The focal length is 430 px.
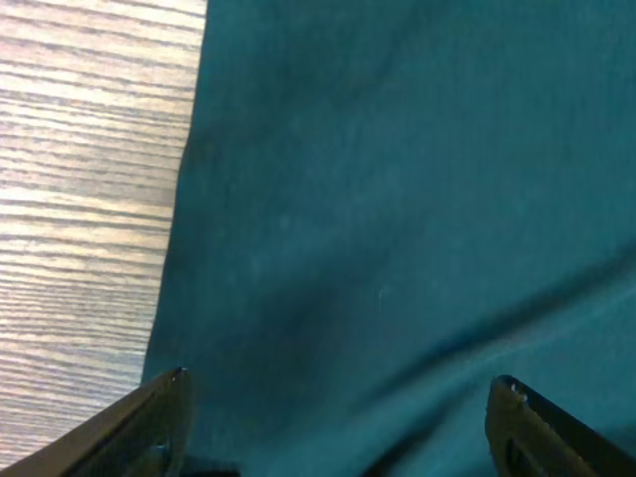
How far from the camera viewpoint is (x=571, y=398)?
21.2 centimetres

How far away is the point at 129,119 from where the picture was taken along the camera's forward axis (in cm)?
18.7

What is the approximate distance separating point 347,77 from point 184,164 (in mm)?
80

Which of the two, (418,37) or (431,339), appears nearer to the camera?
(418,37)

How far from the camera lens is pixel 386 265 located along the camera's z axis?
0.199 metres

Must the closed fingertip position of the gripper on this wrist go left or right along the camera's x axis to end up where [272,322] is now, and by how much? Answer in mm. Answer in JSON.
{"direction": "left", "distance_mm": 26}

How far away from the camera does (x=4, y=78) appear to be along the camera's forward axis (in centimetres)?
18.4

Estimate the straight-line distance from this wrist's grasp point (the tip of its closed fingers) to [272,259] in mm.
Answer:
109

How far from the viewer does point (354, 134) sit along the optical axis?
18.9 cm

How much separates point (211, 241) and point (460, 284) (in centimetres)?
11.7

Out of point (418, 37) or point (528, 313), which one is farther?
point (528, 313)

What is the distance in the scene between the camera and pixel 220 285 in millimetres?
199

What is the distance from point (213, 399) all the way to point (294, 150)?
124 millimetres

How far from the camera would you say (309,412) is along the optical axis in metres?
0.211

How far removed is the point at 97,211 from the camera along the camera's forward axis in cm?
19.3

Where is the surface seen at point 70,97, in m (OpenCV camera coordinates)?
(-0.103, -0.059, 0.185)

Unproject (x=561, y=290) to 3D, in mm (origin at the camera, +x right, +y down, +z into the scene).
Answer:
(119, 26, 202)

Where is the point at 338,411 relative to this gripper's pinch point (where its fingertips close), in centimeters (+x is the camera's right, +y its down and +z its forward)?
(0.6, 5.1, 11.6)

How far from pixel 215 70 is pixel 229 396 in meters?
0.149

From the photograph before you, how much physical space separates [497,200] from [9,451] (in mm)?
258

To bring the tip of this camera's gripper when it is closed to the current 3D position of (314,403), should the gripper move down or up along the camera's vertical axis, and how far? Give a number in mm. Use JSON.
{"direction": "down", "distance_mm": 46}

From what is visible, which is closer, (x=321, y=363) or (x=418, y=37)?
(x=418, y=37)

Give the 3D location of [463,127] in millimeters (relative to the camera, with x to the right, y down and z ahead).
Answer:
(65, -49, 189)

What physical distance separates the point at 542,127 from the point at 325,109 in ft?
0.325

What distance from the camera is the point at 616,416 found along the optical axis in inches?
8.44
